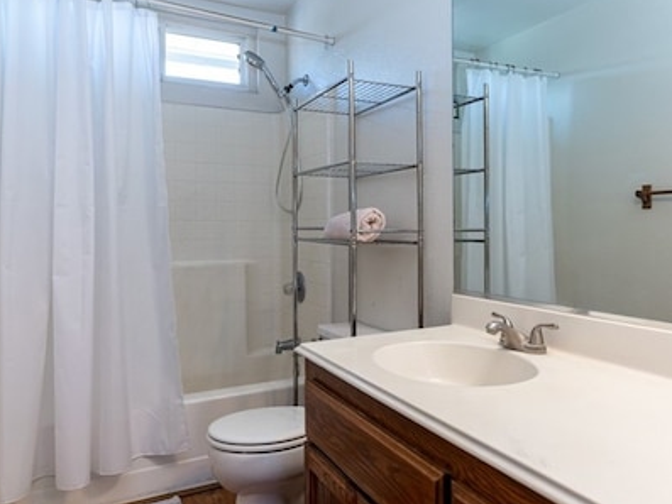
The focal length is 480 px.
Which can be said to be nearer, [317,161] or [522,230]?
[522,230]

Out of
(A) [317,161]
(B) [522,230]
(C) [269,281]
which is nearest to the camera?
(B) [522,230]

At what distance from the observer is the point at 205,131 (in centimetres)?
276

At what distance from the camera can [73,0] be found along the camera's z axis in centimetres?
197

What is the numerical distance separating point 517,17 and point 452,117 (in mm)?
339

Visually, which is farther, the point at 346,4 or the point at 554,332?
the point at 346,4

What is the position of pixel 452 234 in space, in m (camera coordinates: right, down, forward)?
(0.38, -0.06, 1.51)

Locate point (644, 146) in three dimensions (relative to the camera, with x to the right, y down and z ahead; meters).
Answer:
(0.69, -0.24, 1.01)

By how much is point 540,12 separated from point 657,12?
13.1 inches

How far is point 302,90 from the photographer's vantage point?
105 inches

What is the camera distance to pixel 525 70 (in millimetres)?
1278

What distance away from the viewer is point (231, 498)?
7.07 feet

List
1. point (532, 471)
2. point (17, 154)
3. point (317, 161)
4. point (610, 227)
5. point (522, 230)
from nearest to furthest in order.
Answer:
point (532, 471) → point (610, 227) → point (522, 230) → point (17, 154) → point (317, 161)

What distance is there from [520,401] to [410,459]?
0.70ft

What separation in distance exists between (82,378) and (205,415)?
53 cm

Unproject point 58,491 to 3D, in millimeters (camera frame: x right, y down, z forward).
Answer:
(-1060, 924, 2052)

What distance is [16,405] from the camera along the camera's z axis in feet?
6.21

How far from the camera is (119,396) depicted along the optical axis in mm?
2059

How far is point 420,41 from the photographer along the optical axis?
1640mm

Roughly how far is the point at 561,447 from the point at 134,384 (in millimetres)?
1844

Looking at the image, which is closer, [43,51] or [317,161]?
[43,51]

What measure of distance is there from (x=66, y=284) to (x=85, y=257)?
116 millimetres

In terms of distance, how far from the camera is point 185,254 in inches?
108
